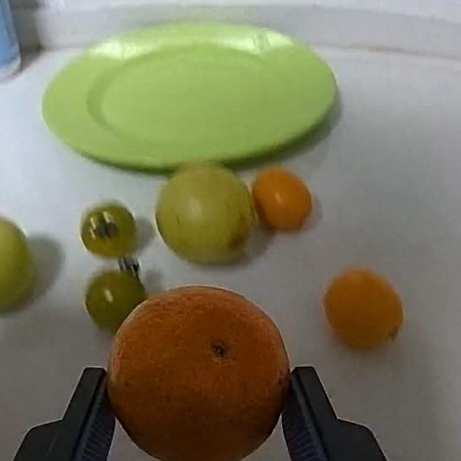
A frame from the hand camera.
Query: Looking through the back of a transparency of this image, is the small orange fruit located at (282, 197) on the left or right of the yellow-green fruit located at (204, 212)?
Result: left
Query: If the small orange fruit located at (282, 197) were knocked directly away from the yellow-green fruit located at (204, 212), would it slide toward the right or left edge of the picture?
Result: right
